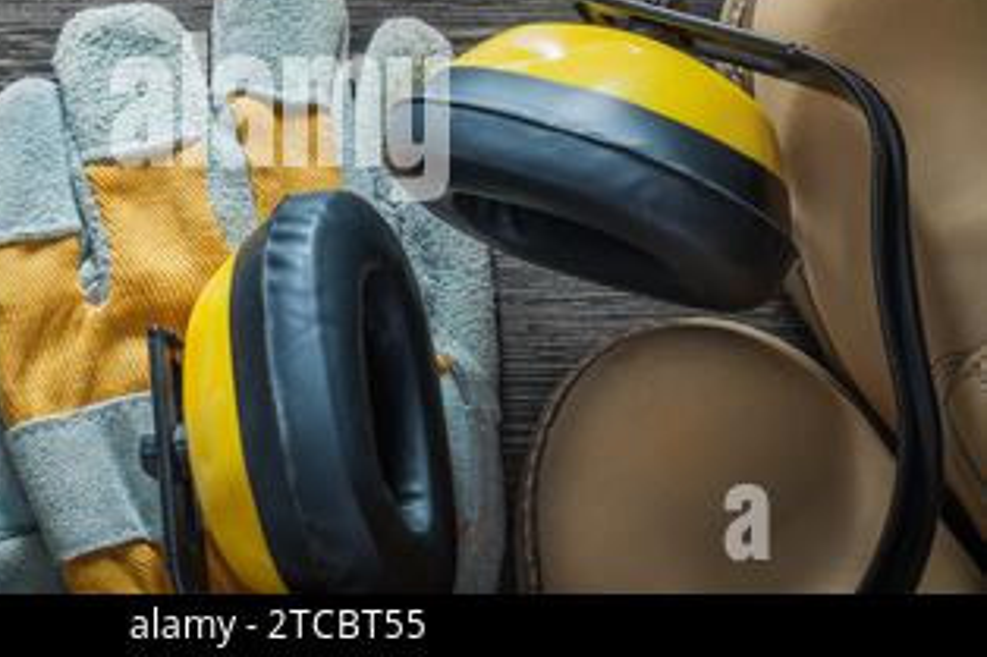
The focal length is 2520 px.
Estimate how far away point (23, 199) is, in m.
0.673
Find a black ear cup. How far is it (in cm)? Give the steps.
Location: (611, 180)
Edge pixels: (397, 105), (790, 243)
Size in pixels = √((790 − 397)² + (243 − 105)²) = 417 px
Physical size ≈ 9.4 cm
Depth = focal length × physical size / size in pixels = 2520 × 9.4 / 417 = 56.8 cm
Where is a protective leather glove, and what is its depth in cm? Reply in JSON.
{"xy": [143, 259], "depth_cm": 66.4}
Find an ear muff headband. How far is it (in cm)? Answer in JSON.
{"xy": [887, 234], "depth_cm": 58.7}
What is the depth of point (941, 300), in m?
0.678
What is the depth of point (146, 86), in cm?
68.2
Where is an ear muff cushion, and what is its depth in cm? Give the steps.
Location: (341, 403)
Edge pixels: (306, 196), (375, 589)
Size in pixels = √((375 − 306)² + (589 − 196)²) = 399 px
Physical size ≈ 8.9 cm
Depth = focal length × physical size / size in pixels = 2520 × 8.9 / 399 = 56.2 cm
